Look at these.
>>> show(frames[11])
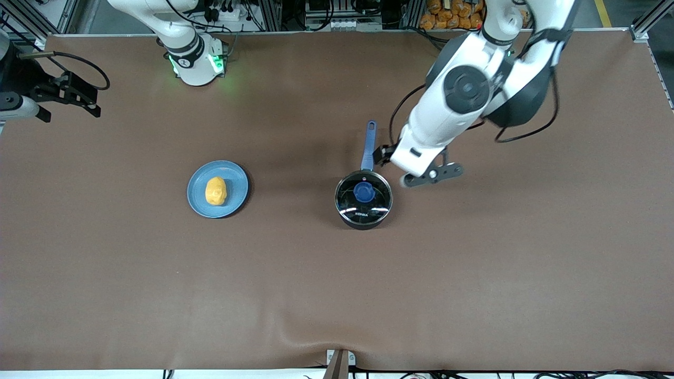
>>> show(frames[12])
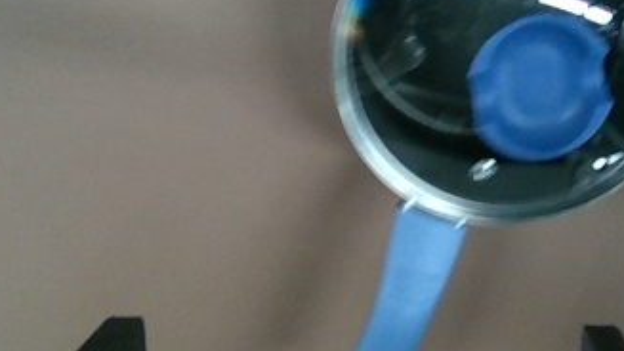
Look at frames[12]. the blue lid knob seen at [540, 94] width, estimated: 2.2 in
